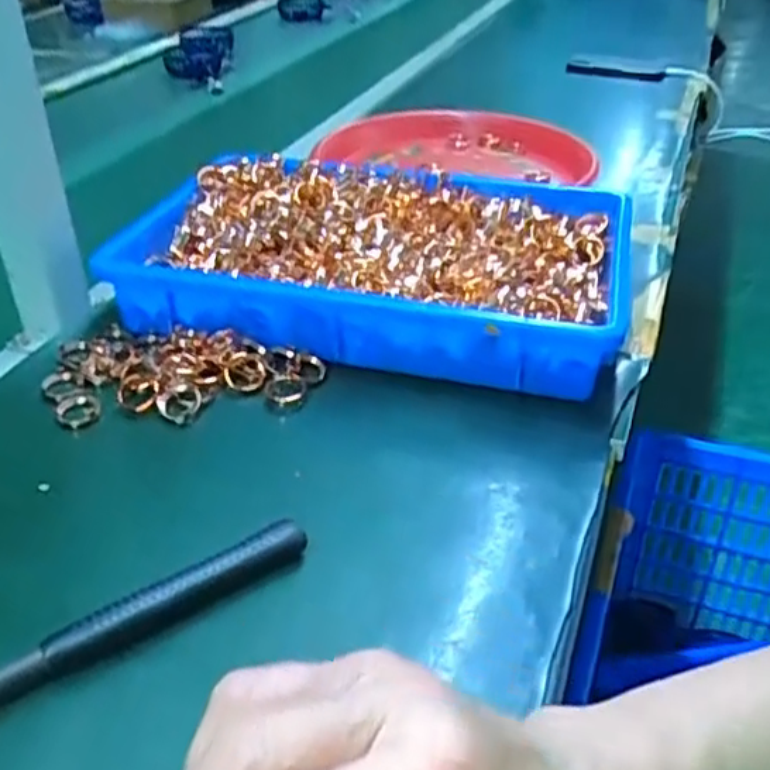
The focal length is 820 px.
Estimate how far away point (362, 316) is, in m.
0.61
